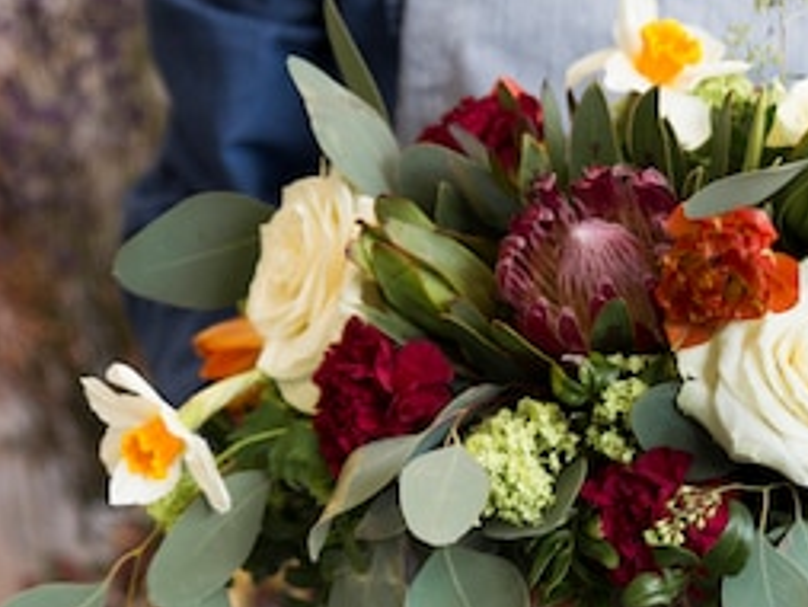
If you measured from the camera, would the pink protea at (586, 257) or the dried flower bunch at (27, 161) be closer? the pink protea
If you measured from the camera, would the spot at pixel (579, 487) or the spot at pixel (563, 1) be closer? the spot at pixel (579, 487)
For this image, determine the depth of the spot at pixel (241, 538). 1.29 metres
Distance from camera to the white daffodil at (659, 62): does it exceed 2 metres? nope
